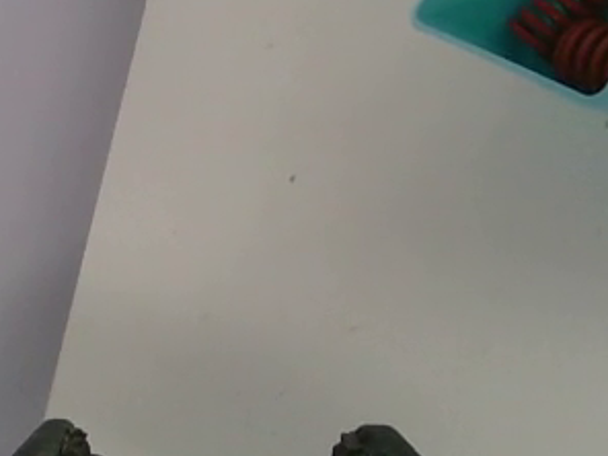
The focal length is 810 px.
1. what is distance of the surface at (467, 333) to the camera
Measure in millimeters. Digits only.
397
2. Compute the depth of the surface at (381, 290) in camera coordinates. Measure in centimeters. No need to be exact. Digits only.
44
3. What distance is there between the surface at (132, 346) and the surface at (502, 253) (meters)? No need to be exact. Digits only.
0.32
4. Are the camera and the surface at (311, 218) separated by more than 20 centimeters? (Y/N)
Y.
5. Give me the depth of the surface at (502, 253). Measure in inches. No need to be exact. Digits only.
16
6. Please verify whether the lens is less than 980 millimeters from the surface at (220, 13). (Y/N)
Y.
